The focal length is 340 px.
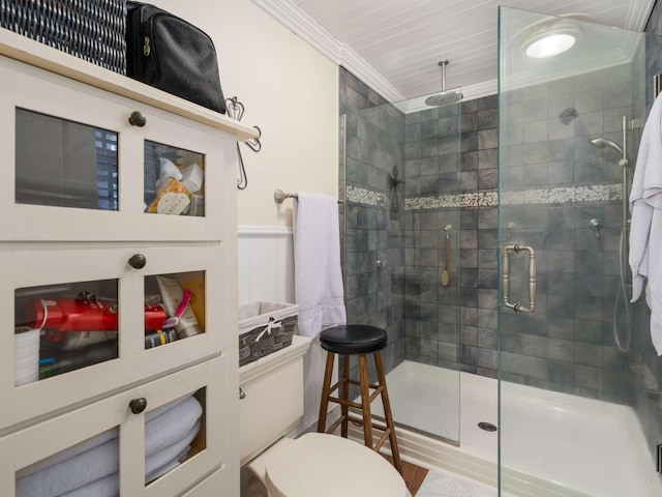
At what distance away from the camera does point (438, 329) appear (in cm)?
221

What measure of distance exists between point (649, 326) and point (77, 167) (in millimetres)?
1969

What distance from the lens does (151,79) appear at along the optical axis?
0.75 metres

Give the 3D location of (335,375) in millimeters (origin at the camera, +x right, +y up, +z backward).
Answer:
(29, -791, -2104)

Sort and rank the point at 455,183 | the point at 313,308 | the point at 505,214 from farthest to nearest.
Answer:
the point at 455,183 > the point at 313,308 > the point at 505,214

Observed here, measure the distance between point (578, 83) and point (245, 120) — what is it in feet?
4.75

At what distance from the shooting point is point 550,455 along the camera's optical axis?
142cm

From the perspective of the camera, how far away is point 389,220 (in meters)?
2.28

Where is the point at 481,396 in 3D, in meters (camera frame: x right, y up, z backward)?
(1.08, -1.05, -2.41)

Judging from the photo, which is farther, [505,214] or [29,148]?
[505,214]

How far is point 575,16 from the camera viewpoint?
1.36 meters

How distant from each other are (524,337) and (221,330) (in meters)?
1.29

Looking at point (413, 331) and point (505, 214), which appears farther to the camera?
point (413, 331)

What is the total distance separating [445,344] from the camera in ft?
7.33

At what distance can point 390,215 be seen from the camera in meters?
2.27

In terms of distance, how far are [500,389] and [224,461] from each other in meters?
1.07

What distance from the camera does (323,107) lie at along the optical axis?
2.04 meters

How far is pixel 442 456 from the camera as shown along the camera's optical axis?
174 centimetres

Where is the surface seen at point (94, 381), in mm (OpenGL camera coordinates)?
(-422, -238, -603)

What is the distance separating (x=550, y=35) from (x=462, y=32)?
69cm

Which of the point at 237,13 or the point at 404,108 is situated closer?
the point at 237,13

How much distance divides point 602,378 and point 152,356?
5.91 ft

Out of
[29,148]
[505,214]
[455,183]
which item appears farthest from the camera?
[455,183]
